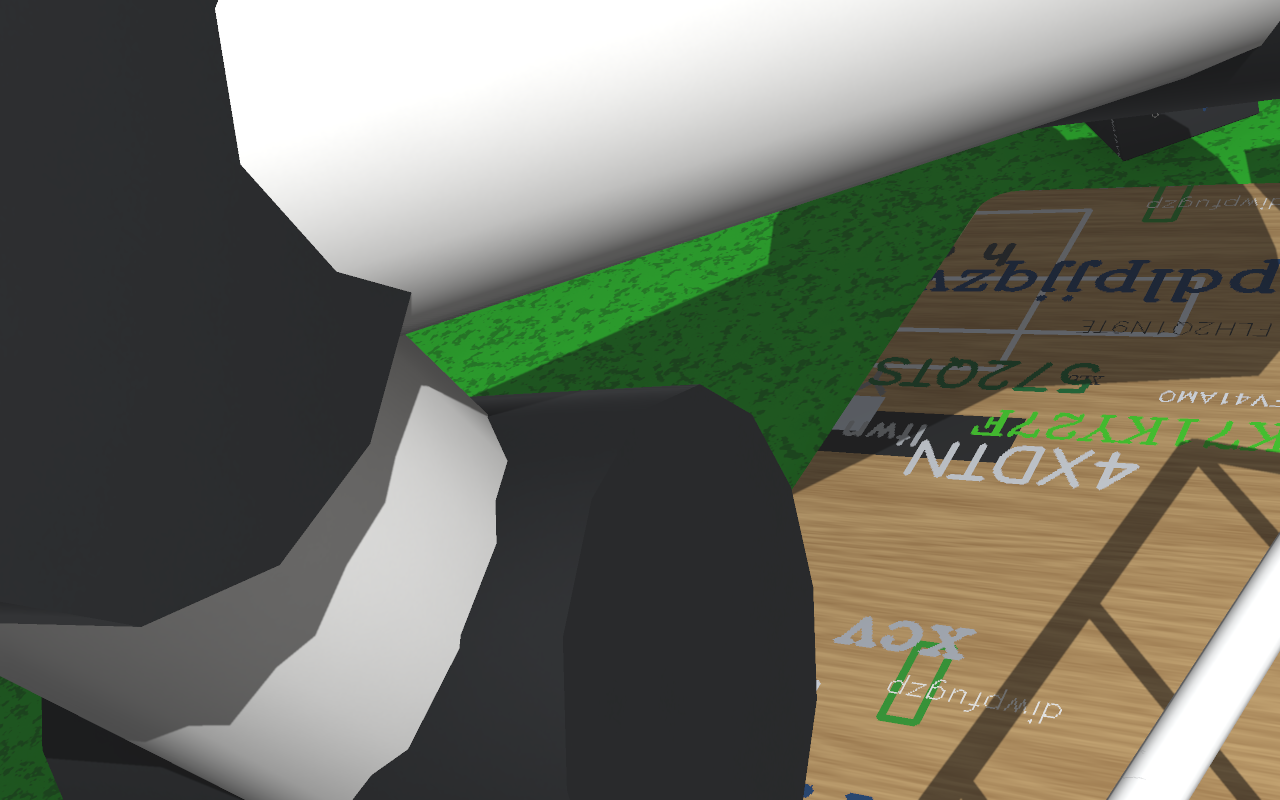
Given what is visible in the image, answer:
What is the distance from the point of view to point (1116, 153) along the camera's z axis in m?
0.731

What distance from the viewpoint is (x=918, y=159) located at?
0.281 metres

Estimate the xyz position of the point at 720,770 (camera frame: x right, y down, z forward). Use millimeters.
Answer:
(15, 67, 302)

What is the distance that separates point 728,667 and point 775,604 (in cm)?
2.4

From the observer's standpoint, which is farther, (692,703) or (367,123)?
(692,703)

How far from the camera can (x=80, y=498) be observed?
171 mm

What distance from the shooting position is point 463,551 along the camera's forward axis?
0.262 metres

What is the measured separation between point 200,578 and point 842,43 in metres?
0.120

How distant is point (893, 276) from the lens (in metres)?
0.708

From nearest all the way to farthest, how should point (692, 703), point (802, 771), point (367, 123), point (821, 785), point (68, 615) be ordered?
point (68, 615) < point (367, 123) < point (692, 703) < point (802, 771) < point (821, 785)

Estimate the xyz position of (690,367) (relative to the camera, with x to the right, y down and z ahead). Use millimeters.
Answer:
(21, -14, 700)

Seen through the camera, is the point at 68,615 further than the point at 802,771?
No

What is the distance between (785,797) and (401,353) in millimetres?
126

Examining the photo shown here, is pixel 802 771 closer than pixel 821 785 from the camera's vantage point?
Yes

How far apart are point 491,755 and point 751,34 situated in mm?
117

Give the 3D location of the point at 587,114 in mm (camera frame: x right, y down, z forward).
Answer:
(-7, -38, 221)

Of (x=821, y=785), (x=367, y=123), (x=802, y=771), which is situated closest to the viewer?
(x=367, y=123)

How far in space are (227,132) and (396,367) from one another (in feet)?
0.220

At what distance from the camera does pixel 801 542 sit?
340 millimetres

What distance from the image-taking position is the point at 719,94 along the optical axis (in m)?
0.233

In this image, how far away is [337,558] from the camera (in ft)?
0.780

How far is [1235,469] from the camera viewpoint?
1.755 feet

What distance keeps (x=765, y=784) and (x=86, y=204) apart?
0.626 ft
